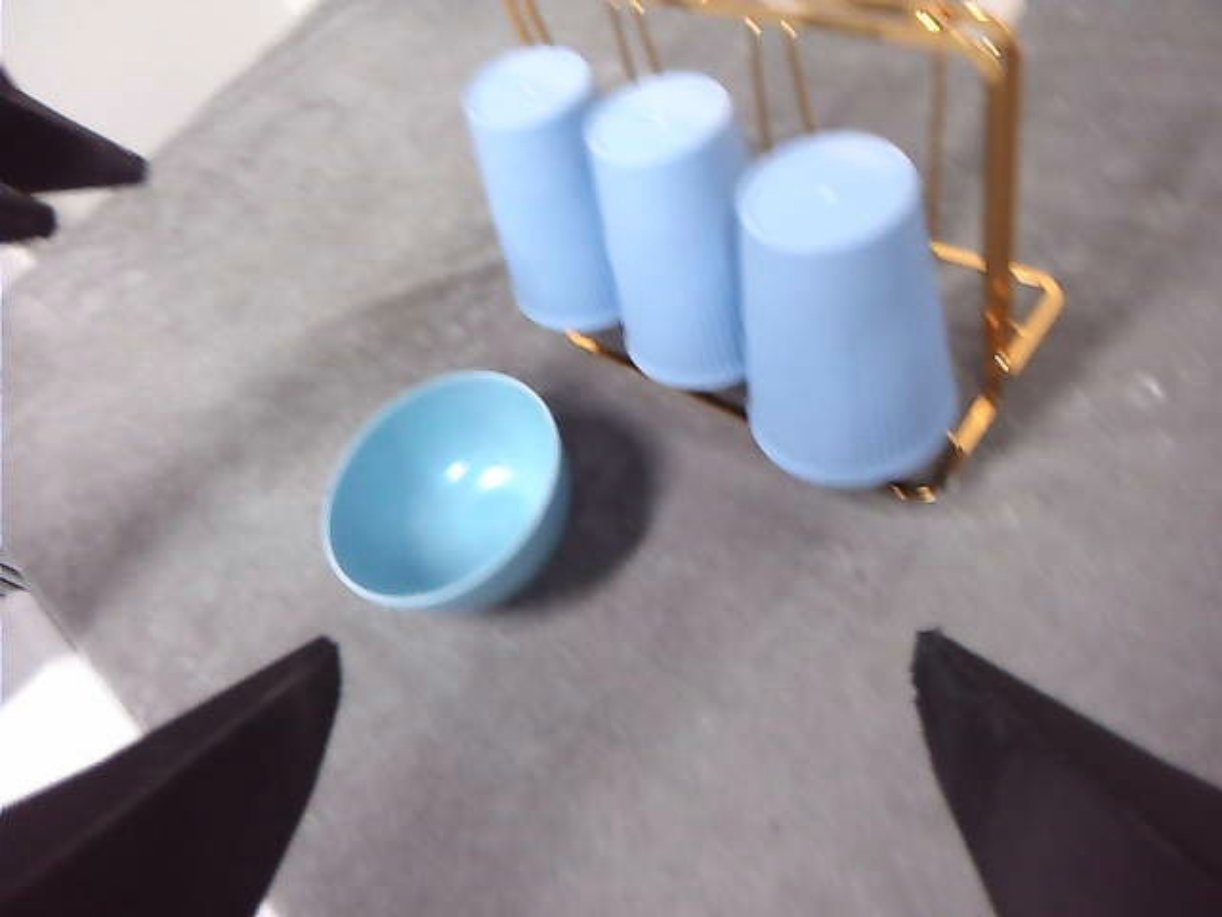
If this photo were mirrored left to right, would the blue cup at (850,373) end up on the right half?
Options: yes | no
no
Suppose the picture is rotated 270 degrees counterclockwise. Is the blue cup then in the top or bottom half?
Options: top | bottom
bottom
